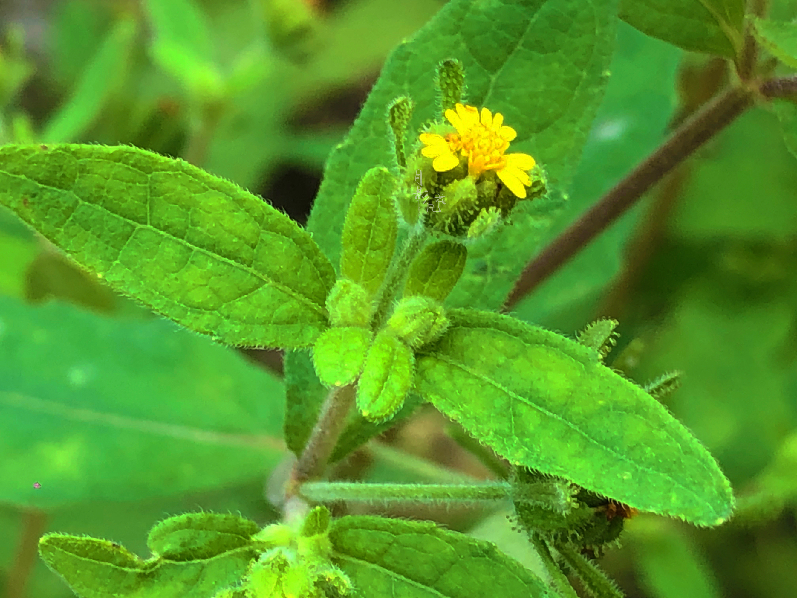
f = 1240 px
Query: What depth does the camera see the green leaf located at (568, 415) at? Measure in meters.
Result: 0.083
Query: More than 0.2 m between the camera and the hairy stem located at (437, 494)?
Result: nope
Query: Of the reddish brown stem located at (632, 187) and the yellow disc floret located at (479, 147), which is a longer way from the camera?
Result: reddish brown stem
